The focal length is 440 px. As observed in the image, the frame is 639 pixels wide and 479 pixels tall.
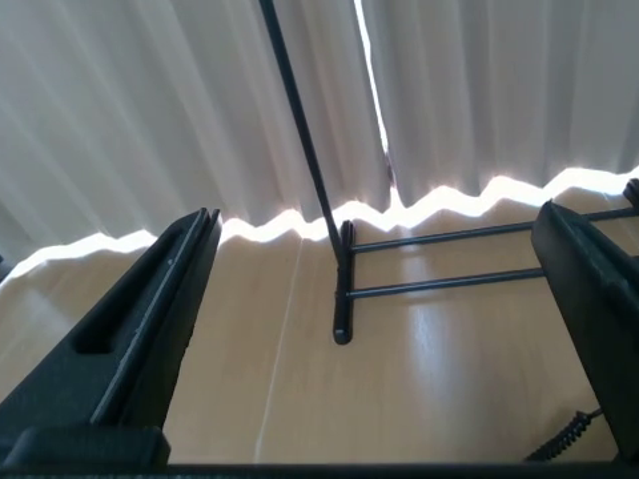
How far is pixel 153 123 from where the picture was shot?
1.187m

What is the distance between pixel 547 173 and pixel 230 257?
2.874 feet

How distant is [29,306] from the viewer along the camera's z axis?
1378 mm

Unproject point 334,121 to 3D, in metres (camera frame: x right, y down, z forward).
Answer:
(0.040, -0.305, 1.134)

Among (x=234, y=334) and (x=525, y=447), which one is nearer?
(x=525, y=447)

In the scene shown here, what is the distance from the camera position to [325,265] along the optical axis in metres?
1.129

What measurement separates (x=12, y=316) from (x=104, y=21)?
913 millimetres

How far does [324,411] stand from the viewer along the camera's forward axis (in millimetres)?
851

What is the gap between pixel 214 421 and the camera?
2.974 feet

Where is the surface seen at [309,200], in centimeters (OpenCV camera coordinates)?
(-2.7, -11.3, 125.9)

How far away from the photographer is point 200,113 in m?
1.149

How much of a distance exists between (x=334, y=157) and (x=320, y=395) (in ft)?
2.045

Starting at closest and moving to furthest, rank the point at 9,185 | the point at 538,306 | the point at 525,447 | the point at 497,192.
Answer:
the point at 525,447, the point at 538,306, the point at 497,192, the point at 9,185

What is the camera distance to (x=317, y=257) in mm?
1161

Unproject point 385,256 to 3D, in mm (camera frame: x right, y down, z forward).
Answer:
(166, 41, 1099)

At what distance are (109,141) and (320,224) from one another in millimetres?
626

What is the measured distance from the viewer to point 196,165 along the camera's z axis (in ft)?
4.232

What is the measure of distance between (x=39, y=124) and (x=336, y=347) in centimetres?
102.3

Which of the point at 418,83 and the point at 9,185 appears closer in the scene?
the point at 418,83

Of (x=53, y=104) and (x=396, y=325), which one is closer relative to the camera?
(x=396, y=325)

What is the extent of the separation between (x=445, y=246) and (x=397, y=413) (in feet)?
1.411

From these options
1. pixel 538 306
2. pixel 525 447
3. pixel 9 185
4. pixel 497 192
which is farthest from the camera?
pixel 9 185

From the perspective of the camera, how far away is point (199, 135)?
1.201 meters
